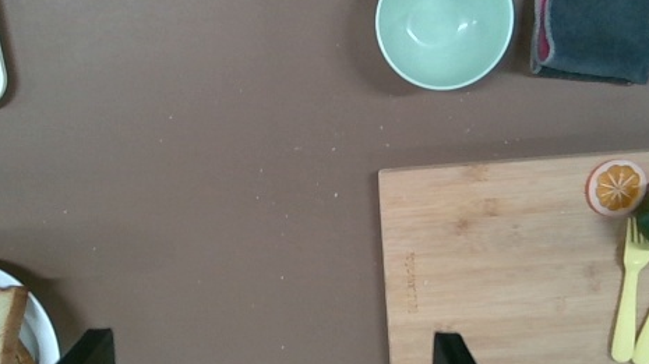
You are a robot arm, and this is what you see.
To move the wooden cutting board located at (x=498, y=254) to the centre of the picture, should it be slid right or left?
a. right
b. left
b
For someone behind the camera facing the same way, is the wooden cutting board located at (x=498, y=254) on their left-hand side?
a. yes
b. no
b
